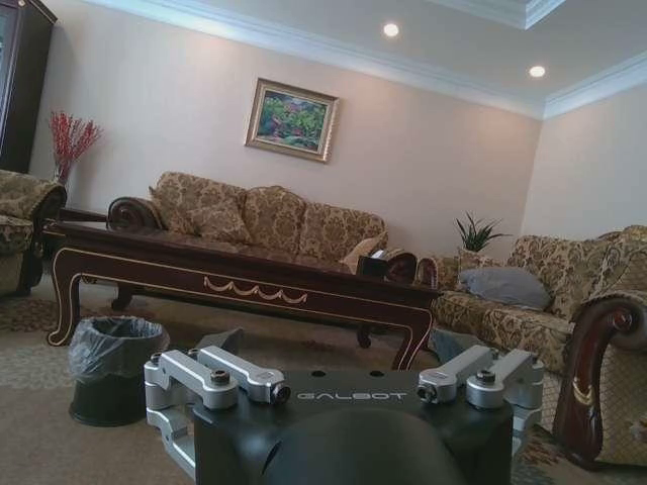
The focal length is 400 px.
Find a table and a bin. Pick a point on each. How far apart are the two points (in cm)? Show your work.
Table: pixel (233, 275), depth ~ 171.9 cm
Bin: pixel (110, 366), depth ~ 110.6 cm
Difference in the image plane ~ 30.0 cm
Depth difference = 171.9 - 110.6 = 61.3 cm
Straight-line distance = sqrt(difference in the image plane**2 + depth difference**2) = sqrt(30.0**2 + 61.3**2) = 68.2 cm
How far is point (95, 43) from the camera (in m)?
3.491
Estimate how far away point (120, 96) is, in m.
3.547
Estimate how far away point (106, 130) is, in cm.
354.6
